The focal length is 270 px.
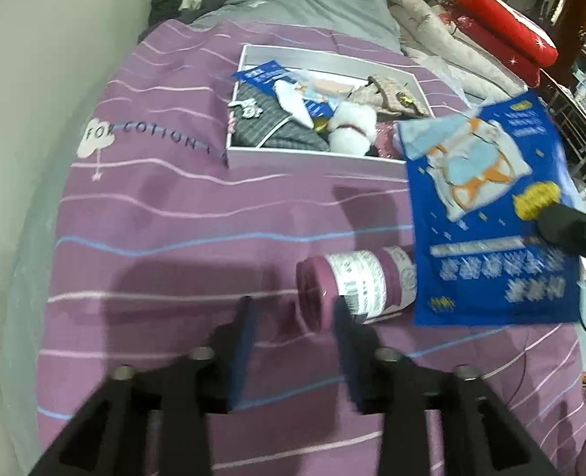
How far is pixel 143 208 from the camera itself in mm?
190

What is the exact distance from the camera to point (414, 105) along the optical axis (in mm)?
301

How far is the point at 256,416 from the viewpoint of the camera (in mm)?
149

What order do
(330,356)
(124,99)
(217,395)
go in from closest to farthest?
(217,395), (330,356), (124,99)

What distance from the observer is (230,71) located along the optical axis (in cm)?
31.4

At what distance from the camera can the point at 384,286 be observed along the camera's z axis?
171mm

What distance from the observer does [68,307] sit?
0.417ft

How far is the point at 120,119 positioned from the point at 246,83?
0.144m

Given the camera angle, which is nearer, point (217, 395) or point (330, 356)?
point (217, 395)

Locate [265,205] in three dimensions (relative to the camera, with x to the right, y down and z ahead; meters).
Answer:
(-0.024, -0.028, 0.232)

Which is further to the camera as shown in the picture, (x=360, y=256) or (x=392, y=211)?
(x=392, y=211)

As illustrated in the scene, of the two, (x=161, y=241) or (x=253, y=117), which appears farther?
(x=253, y=117)

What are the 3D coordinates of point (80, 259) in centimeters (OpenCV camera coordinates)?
(-14.8, 1.5, 14.4)

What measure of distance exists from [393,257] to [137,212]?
0.197 m

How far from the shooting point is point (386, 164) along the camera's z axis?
270mm

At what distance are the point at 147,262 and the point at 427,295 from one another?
19.1 centimetres

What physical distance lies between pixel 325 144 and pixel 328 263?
14.9 centimetres

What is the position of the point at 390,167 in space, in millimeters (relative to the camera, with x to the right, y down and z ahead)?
(106, -77, 273)

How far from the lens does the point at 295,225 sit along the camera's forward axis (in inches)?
8.71

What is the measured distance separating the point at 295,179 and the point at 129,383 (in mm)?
232

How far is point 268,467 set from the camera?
128 mm

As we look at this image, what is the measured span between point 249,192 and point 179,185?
6.6 centimetres

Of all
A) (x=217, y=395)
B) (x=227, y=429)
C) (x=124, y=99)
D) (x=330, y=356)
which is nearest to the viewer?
(x=217, y=395)
